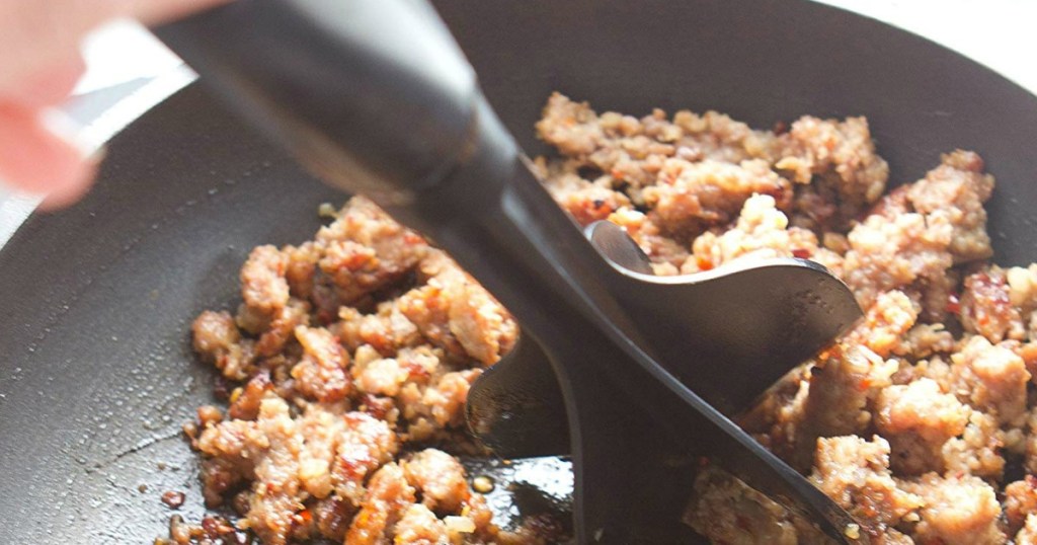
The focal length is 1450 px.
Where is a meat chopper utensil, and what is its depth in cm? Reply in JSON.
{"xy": [681, 336], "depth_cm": 30.7}
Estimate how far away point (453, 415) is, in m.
0.34
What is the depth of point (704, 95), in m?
0.38
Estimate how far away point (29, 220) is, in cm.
32.5
